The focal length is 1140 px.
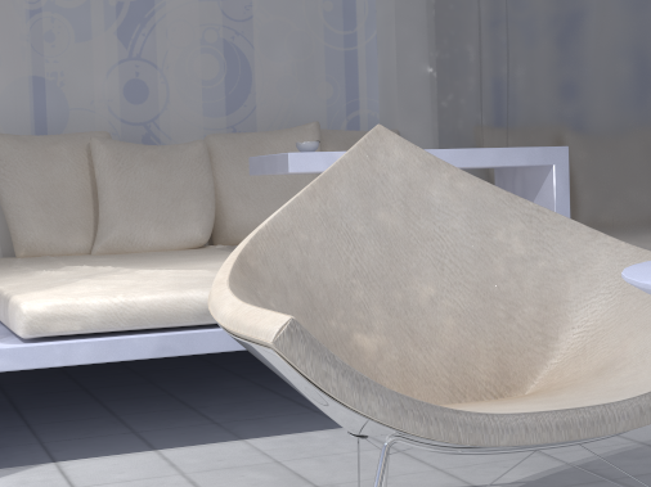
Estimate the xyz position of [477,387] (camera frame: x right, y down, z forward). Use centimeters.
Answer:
(27, 26, 206)

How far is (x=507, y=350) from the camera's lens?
2.10m

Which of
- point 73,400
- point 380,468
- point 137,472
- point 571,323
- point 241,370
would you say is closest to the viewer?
point 380,468

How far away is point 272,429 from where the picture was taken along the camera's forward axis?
3016 millimetres

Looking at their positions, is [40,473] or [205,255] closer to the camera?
[40,473]

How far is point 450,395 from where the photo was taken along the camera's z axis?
2038 mm

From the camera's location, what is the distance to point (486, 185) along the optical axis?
7.39 ft

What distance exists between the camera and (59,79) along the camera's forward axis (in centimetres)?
479

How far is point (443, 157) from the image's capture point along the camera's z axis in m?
3.88

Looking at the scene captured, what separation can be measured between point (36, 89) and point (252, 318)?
3.44 meters

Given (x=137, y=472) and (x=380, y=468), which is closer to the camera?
(x=380, y=468)

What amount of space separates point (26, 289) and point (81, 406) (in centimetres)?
64

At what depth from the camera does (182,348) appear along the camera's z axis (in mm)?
2735

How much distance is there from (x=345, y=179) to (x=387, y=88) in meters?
3.12

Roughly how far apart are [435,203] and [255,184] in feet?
8.56

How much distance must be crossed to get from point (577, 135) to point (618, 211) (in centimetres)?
37

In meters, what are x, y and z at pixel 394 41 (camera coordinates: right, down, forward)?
(0.31, -0.91, 5.16)

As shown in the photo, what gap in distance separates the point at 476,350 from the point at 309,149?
6.40ft

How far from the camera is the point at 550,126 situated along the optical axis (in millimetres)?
4263

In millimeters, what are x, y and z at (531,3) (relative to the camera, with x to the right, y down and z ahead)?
(784, -914, 4332)

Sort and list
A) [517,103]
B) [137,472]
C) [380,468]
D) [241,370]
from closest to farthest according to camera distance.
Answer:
[380,468] → [137,472] → [241,370] → [517,103]

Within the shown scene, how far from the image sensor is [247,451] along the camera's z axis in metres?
2.78

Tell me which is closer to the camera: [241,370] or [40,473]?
[40,473]
